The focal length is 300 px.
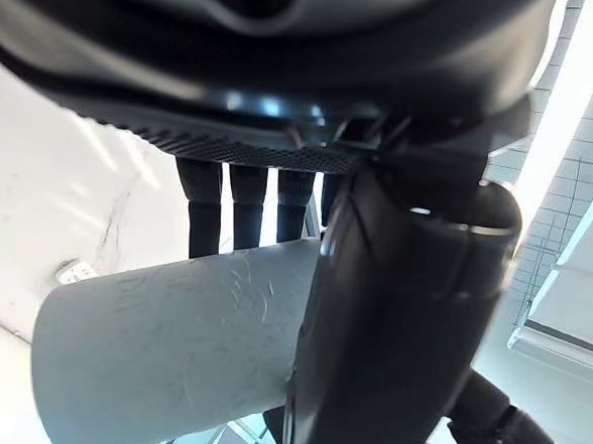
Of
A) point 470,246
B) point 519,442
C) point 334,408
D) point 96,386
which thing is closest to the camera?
point 470,246

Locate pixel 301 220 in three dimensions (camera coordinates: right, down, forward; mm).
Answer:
(2, 0, 137)

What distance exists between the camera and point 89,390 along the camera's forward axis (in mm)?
92

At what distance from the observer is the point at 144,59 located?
0.163 ft

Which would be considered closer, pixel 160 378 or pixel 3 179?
pixel 160 378

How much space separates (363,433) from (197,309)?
68mm

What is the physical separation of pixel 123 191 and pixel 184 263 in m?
0.83

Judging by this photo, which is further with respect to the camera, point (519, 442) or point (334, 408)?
point (519, 442)

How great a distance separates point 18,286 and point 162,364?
33.05 inches

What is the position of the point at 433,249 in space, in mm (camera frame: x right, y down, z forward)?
(20, 4, 43)

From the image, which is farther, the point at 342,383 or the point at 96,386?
the point at 96,386

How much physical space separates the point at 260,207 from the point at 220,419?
0.08m

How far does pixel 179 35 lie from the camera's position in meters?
0.05

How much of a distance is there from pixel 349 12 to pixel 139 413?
11.7 centimetres

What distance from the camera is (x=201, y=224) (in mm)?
128

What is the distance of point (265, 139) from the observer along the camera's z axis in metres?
0.06

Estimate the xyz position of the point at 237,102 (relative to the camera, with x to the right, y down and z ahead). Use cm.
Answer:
(-1.0, -2.0, 5.3)

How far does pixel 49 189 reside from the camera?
704 millimetres

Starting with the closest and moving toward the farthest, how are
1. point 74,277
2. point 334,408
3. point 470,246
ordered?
point 470,246, point 334,408, point 74,277

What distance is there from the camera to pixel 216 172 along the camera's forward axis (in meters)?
0.11

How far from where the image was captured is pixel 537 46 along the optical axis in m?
0.05

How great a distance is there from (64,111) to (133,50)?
0.82 meters

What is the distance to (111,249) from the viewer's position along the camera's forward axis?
84.1cm
